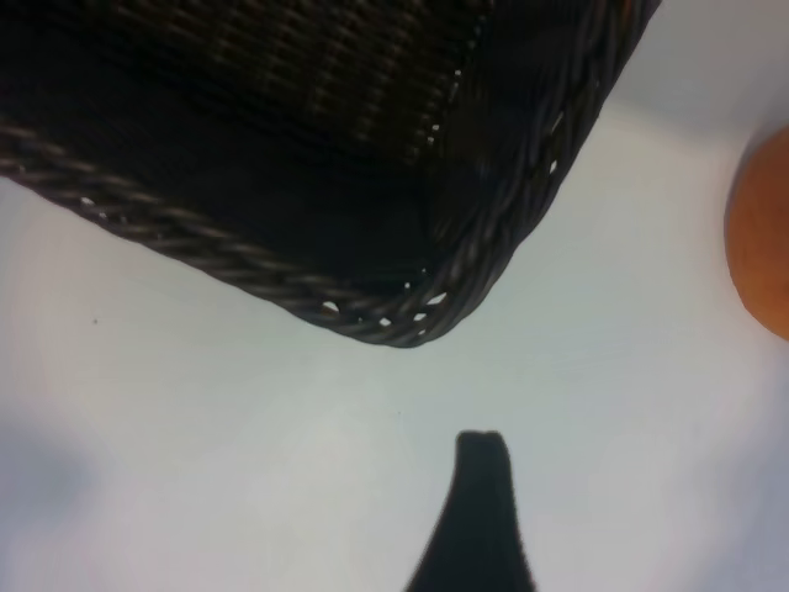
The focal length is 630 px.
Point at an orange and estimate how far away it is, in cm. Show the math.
Pixel: (762, 241)
Edges: (756, 135), (756, 318)
Apparent span = 318 - 135 = 183 px
Actual span ≈ 6.4 cm
Distance from the camera = focal length × actual span / apparent span = 630 × 6.4 / 183 = 22.0 cm
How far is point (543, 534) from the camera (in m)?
0.232
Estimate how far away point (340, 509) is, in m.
0.234
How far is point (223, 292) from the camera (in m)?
0.232
